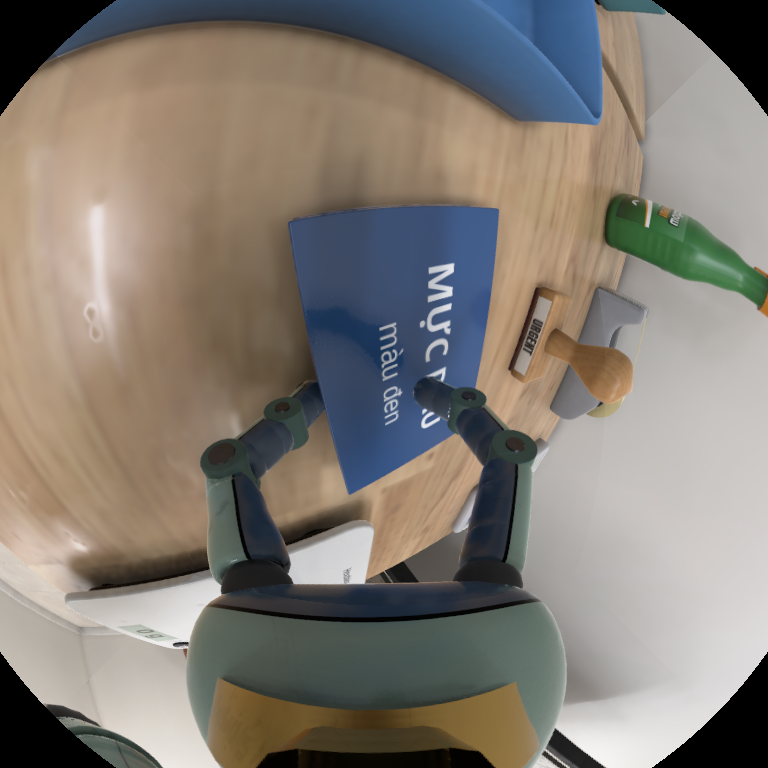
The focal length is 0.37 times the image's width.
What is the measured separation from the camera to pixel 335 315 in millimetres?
71

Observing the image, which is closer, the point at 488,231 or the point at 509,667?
the point at 509,667

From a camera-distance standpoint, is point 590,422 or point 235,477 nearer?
point 235,477

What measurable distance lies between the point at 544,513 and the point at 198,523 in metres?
0.503

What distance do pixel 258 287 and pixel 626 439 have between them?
43.0 cm

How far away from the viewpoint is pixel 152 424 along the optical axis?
0.070m

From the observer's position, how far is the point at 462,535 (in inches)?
23.53

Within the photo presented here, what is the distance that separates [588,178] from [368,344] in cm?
20.0

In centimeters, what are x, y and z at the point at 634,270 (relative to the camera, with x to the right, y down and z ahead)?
(31.1, -14.1, 23.2)

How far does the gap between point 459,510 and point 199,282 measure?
1.075ft

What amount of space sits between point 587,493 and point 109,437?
0.510m

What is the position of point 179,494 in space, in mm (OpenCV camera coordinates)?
(-83, 45, 88)

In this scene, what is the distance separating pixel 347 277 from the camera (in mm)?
67

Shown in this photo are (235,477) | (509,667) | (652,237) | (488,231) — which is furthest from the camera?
(652,237)

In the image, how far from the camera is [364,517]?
177 mm

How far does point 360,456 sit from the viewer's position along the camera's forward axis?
109mm

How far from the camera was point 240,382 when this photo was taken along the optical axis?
8.2 cm

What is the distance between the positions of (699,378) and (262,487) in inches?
17.06

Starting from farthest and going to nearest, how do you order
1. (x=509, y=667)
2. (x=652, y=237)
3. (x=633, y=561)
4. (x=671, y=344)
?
1. (x=633, y=561)
2. (x=671, y=344)
3. (x=652, y=237)
4. (x=509, y=667)

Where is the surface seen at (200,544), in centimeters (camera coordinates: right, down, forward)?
(-9.5, 8.3, 10.7)

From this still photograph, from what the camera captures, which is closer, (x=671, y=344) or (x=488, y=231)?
(x=488, y=231)

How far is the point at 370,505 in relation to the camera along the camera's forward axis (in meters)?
0.171

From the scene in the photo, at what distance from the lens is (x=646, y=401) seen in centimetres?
24.9
